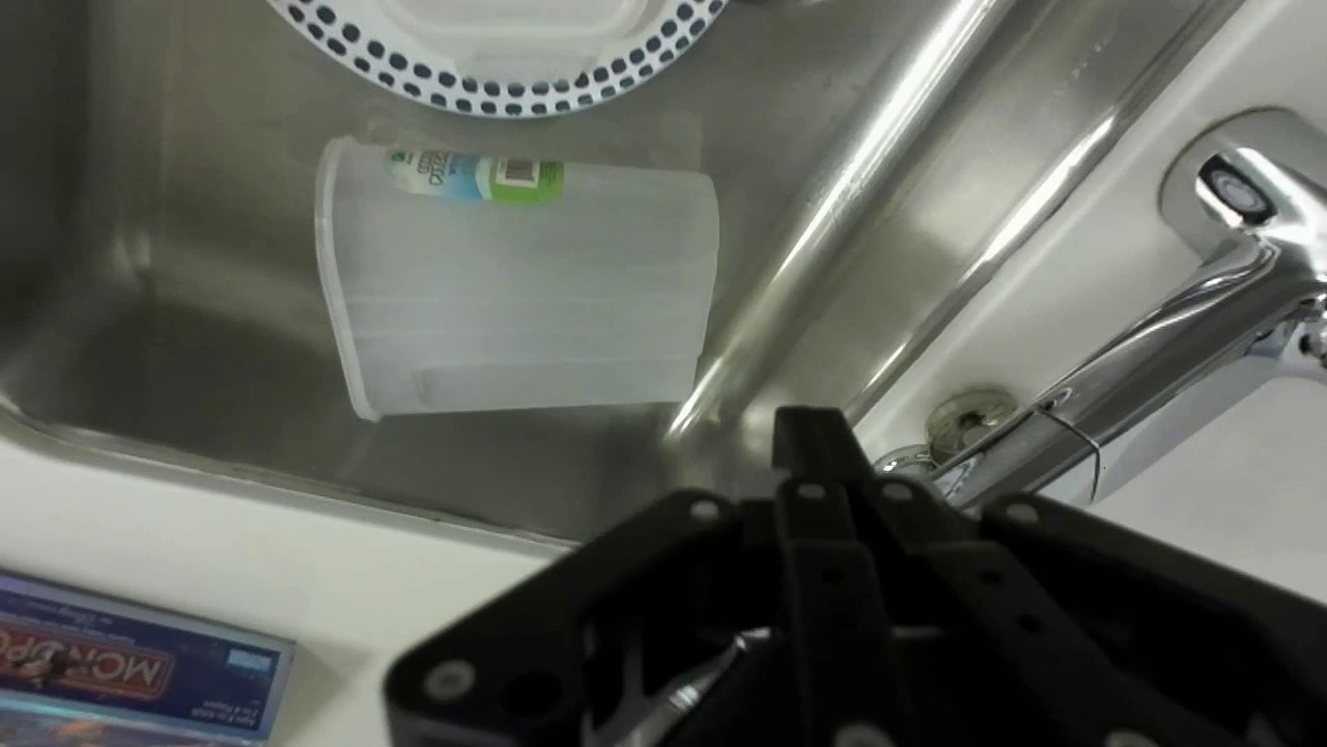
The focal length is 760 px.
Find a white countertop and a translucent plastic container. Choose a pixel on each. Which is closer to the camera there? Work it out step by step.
White countertop: pixel (415, 603), depth ≈ 50.2 cm
Translucent plastic container: pixel (530, 295), depth ≈ 41.7 cm
Comparison: 41.7 < 50.2
Closer: translucent plastic container
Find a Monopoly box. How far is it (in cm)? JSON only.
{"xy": [135, 663], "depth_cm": 45.9}
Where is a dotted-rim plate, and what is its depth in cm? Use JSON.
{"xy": [498, 100], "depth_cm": 40.8}
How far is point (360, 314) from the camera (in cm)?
40.0
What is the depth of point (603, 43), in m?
0.39
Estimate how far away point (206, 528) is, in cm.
43.6
